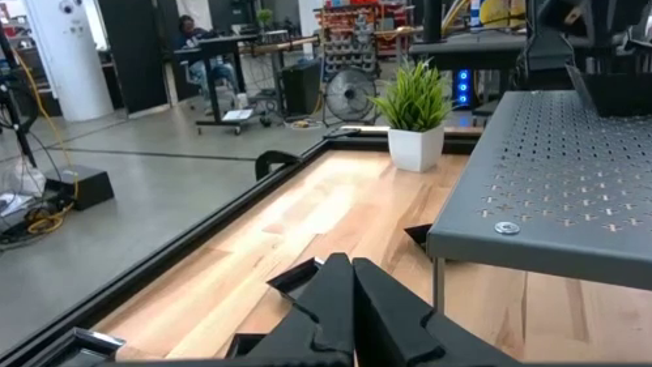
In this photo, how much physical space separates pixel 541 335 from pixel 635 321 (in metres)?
0.075

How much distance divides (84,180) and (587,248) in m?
3.217

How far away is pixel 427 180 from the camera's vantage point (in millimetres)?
634

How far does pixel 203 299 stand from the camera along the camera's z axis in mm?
414

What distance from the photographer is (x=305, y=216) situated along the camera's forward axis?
0.575 meters

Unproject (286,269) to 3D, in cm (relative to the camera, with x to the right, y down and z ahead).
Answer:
(-4.2, 9.2, 44.9)

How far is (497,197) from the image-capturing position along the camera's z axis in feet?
0.663

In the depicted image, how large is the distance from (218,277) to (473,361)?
0.422 metres

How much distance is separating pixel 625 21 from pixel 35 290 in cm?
239.2

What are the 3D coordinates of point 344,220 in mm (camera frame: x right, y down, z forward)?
(23, 48, 549)

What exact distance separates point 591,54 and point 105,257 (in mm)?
2311

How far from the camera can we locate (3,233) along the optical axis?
2555mm

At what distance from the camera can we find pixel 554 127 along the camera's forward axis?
0.298m

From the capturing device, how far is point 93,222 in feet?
8.416

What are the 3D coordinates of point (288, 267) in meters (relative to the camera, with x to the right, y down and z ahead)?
(-0.041, 0.091, 0.456)

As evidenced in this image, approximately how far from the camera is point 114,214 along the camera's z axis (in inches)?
103.09

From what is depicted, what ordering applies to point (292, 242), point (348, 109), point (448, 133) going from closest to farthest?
1. point (292, 242)
2. point (448, 133)
3. point (348, 109)

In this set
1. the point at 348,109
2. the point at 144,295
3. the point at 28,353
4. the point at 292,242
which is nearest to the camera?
the point at 28,353

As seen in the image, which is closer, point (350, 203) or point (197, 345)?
point (197, 345)

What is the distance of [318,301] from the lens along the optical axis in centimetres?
7.8

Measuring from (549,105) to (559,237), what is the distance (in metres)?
0.235

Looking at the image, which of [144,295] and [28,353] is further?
[144,295]

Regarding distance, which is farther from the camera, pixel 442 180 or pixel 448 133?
pixel 448 133
